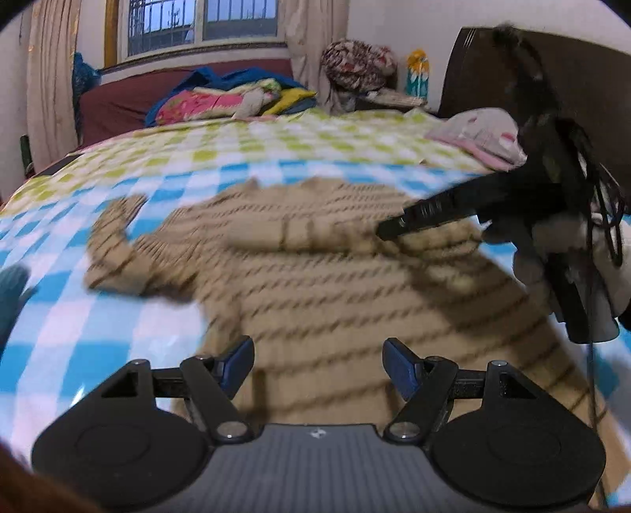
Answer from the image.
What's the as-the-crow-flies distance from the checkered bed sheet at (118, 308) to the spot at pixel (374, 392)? 21.8 cm
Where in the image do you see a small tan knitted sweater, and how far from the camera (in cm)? (316, 276), 25.3 cm
